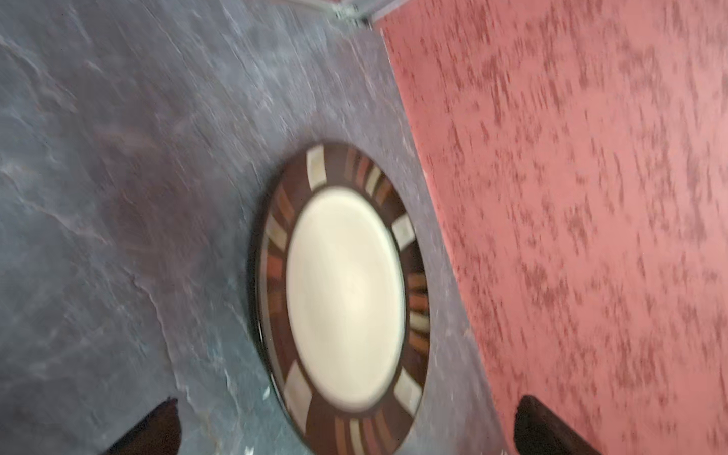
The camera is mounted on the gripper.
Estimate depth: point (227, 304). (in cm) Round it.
19
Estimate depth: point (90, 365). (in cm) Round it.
13
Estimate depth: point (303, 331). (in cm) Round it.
21
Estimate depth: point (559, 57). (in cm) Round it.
41
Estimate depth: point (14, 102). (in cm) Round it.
13
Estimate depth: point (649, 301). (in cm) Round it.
45
